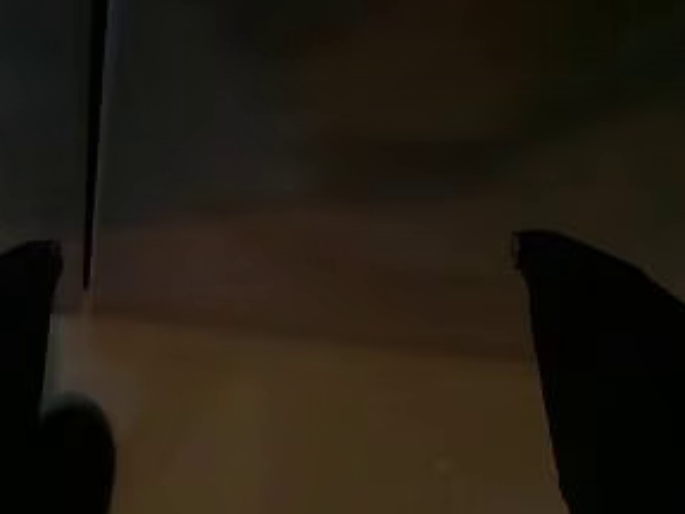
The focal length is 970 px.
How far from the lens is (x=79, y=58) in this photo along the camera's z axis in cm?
14.1

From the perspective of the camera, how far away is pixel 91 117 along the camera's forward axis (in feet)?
0.56

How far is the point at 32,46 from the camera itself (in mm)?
139

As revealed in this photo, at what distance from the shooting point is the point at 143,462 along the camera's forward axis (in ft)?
2.23

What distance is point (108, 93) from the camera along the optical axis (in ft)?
0.51
